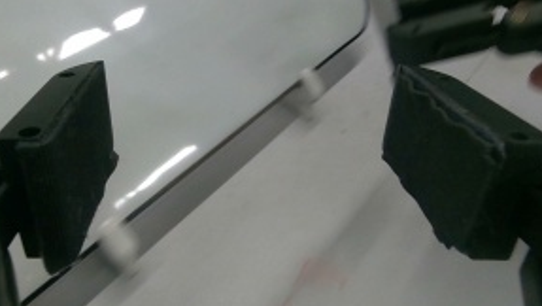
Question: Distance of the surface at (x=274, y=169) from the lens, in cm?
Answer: 28.2cm.

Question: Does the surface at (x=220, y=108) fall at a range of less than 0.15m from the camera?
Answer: No

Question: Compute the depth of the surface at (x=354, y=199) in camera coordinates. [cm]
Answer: It's 28.0cm away.

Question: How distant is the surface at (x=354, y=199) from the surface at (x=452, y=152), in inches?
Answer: Approximately 7.7in.

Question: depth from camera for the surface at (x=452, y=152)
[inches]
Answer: Roughly 3.4in from the viewpoint.

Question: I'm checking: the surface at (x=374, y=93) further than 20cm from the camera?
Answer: Yes

